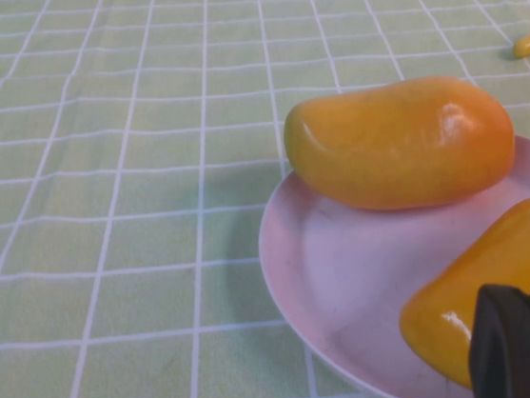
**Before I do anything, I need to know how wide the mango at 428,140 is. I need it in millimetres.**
62 millimetres

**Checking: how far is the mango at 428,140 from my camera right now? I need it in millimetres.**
265 millimetres

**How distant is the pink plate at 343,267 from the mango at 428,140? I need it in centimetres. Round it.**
7 centimetres

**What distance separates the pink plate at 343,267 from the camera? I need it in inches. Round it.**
11 inches

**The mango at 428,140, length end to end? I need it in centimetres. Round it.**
11 centimetres

